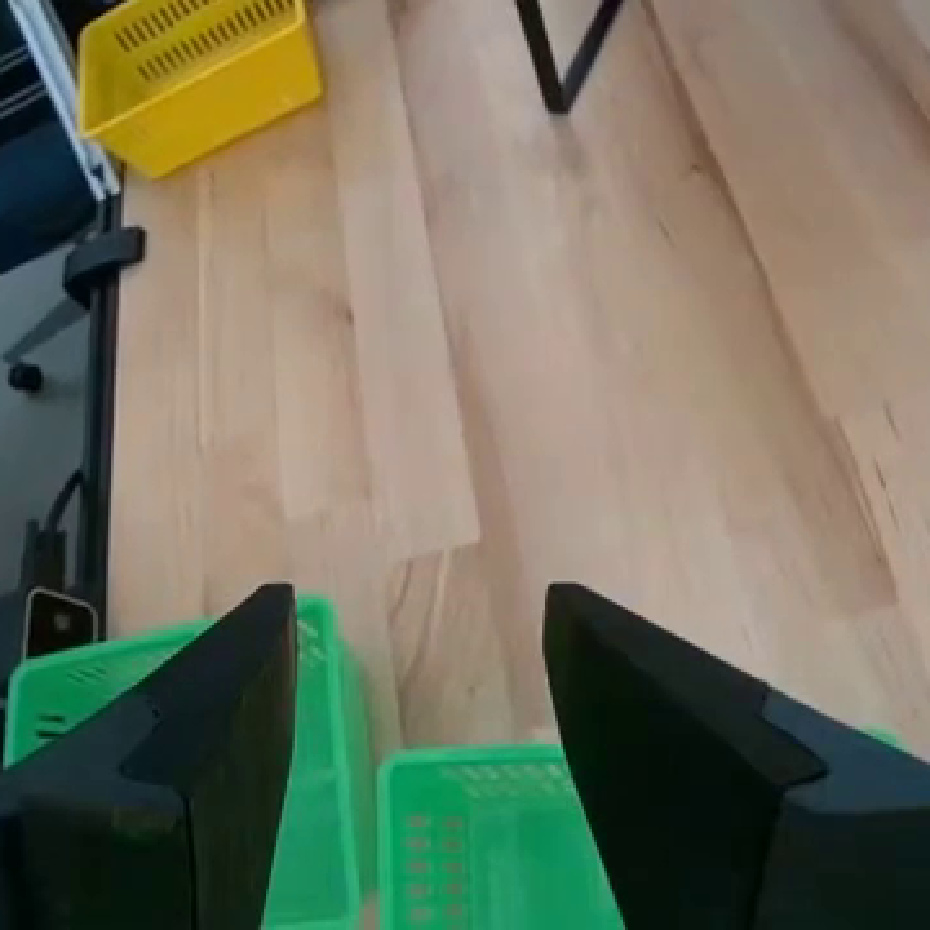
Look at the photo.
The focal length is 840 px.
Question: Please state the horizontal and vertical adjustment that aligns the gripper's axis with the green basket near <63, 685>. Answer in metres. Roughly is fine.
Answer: 0.13 m left, then 0.16 m down

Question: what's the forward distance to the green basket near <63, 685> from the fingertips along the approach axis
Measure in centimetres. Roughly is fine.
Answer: ~21 cm

